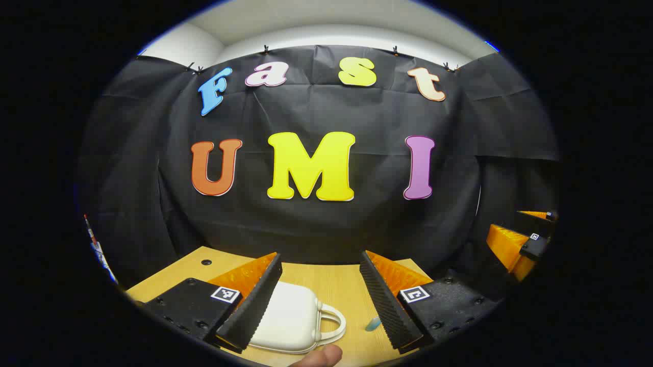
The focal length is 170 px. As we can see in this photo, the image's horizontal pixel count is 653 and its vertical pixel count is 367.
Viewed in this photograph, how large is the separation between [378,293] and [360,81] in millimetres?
803

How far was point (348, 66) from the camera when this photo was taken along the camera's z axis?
57.3cm

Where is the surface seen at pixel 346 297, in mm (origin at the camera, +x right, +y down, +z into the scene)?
(69, 423, 423)

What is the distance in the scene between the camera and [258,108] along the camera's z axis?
597 millimetres

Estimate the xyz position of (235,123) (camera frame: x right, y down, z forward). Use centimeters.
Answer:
(-40.7, -32.5, 60.6)

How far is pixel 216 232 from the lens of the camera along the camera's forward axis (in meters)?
0.636

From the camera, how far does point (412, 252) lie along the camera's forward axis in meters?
0.645

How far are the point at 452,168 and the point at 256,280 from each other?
2.717 feet

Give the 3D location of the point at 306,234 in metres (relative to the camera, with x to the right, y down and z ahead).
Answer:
(-0.076, 0.221, 0.635)

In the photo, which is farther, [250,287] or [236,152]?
[236,152]

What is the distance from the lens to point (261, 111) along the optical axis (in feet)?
1.960

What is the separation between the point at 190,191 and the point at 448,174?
1.253 meters

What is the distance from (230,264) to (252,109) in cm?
79.0

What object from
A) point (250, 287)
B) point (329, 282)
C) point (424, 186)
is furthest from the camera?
point (424, 186)

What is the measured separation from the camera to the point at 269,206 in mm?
622

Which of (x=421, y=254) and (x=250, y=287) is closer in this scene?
(x=250, y=287)

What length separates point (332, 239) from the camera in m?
0.638

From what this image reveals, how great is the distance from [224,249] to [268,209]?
37.7cm

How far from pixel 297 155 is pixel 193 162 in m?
0.549

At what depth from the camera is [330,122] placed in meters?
0.597

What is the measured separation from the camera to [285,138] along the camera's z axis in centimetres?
60.0

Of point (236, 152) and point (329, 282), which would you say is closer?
point (329, 282)

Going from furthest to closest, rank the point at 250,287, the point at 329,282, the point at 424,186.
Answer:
1. the point at 424,186
2. the point at 329,282
3. the point at 250,287
